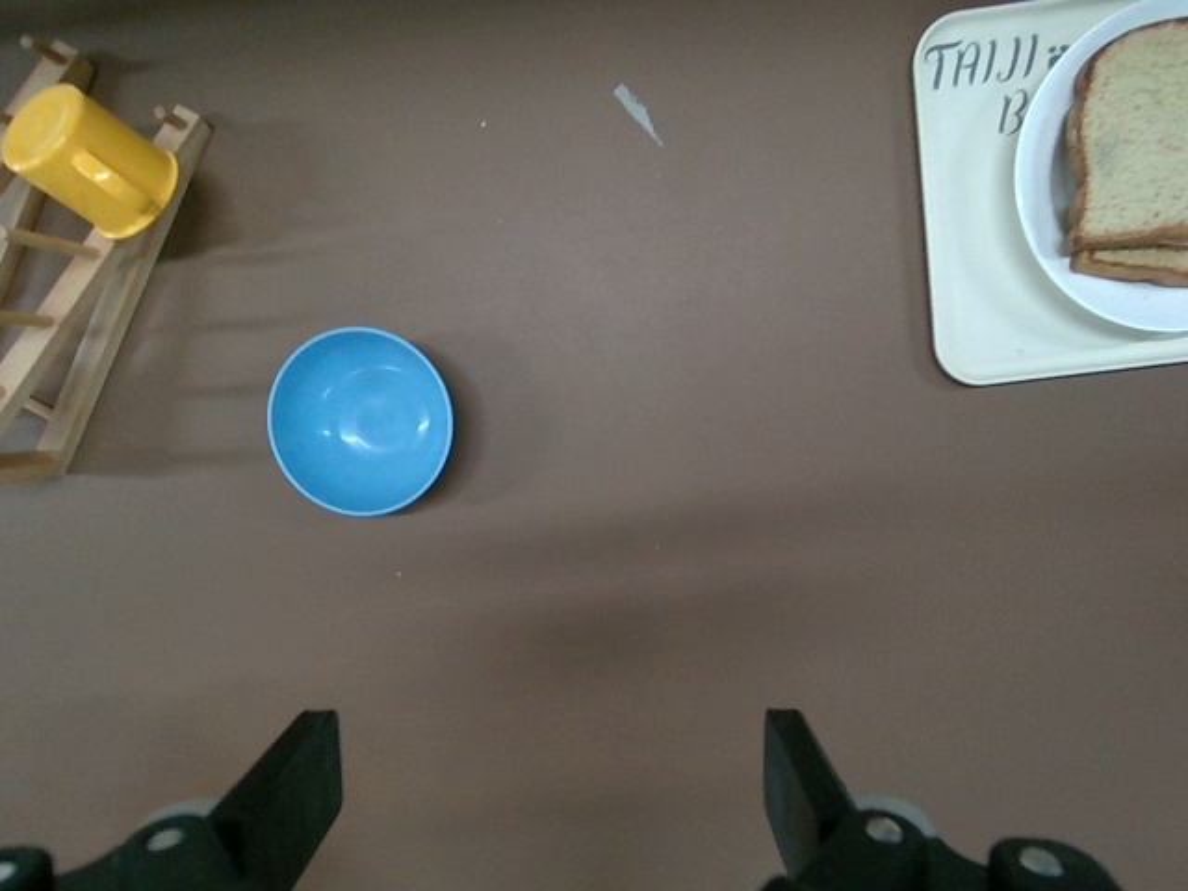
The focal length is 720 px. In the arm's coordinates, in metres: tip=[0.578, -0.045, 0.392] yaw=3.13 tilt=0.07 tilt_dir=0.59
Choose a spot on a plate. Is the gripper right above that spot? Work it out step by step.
Plate: at (361, 416)
Going straight down, the gripper lands at: (617, 468)
Offset right in the image ≈ -0.194 m
Offset up in the image ≈ 0.045 m
Image right, in the arm's axes = (cos(yaw), sin(yaw)) = (cos(3.13), sin(3.13)) = (-1.000, 0.012)
Image up, in the arm's axes = (-sin(yaw), cos(yaw)) = (-0.012, -1.000)
Move = offset right · image right + offset up · image up = -0.194 · (-1.000, 0.012) + 0.045 · (-0.012, -1.000) = (0.193, -0.047) m
Goal = tip + move = (0.578, -0.045) + (0.193, -0.047) = (0.771, -0.092) m
Length of the move = √(0.193² + (-0.047)²) = 0.199 m
Lined up (within 0.02 m)? 0.199 ≥ 0.02, so no
